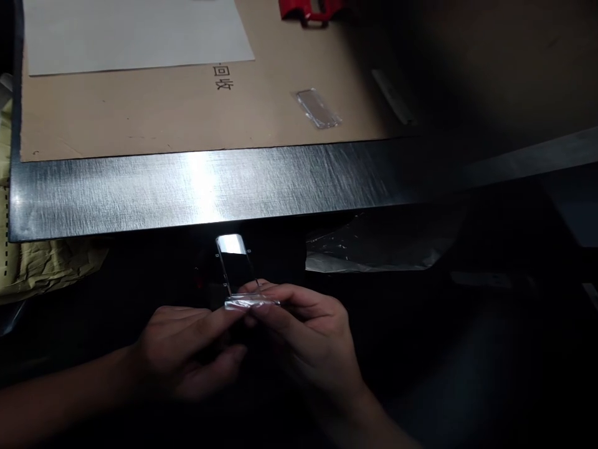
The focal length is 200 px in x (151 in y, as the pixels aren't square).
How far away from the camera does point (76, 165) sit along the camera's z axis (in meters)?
0.147

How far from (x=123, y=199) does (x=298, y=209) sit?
21.7cm

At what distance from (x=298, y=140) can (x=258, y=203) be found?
0.424 ft

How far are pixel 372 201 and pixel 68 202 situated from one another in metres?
0.377

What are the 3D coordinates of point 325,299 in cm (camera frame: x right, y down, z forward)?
(2.0, 8.9, 20.9)

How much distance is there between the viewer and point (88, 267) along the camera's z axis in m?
0.329

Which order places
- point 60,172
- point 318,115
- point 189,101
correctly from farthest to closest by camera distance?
point 318,115 > point 189,101 > point 60,172

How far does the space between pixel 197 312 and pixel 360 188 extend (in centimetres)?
28.0

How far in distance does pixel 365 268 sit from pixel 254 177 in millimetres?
418

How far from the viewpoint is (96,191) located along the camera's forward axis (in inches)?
6.14

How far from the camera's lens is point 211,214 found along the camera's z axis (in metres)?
0.220

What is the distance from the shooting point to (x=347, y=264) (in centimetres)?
56.9

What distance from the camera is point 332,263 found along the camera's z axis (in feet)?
1.888

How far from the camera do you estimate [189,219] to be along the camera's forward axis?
0.205 metres

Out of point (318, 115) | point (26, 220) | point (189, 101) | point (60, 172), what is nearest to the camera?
point (26, 220)

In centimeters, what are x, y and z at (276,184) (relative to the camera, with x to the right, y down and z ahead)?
(-2.7, -6.7, 26.6)

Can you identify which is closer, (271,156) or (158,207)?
(158,207)

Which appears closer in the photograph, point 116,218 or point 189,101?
point 116,218

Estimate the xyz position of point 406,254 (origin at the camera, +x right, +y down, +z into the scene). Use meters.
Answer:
(0.221, 0.092, 0.630)

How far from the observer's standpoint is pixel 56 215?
0.425 ft

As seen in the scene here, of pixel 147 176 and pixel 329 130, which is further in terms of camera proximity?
pixel 329 130

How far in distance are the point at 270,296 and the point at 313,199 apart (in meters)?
0.166

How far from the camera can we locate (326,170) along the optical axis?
0.303 meters
